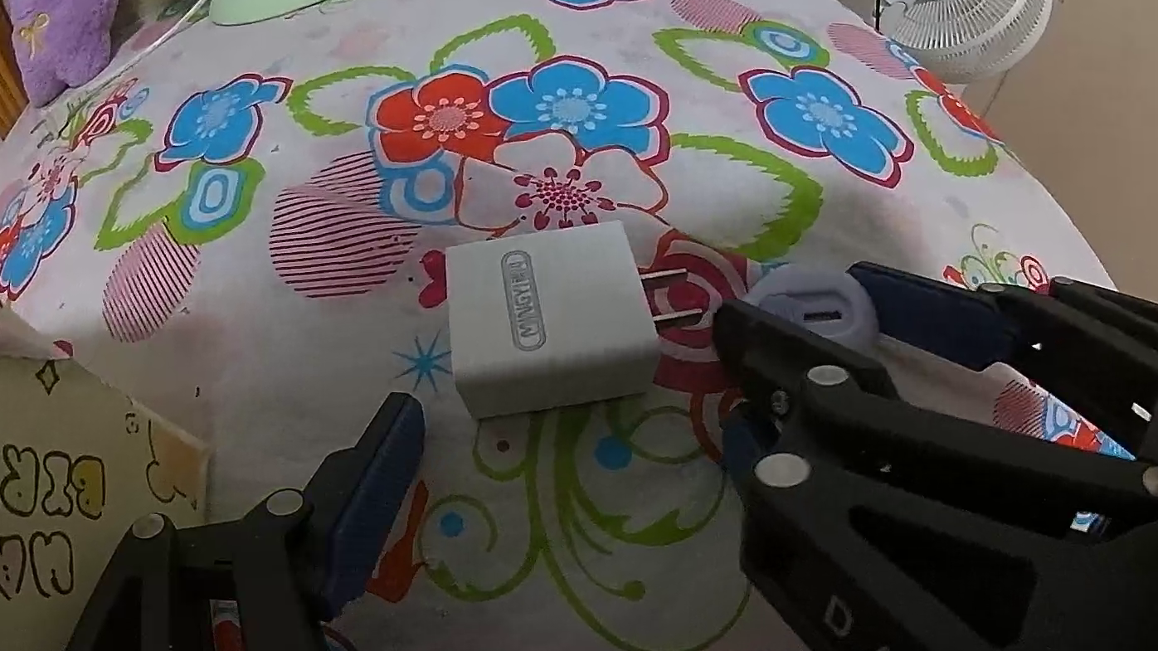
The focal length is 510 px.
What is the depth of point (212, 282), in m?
0.144
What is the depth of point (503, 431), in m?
0.120
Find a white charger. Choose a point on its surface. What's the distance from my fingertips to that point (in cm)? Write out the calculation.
Where the fingertips would meet: at (568, 401), depth ~ 13.1 cm
White charger: at (552, 323), depth ~ 11.0 cm
Forward = object depth - fingertip depth = 11.0 - 13.1 = -2.1 cm
Right of the fingertips ~ -0.3 cm
Down from the fingertips ~ -2.3 cm
Distance = sqrt(forward**2 + right**2 + down**2) = sqrt((-2.1)**2 + (-0.3)**2 + (-2.3)**2) = 3.1 cm
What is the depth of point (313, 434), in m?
0.117
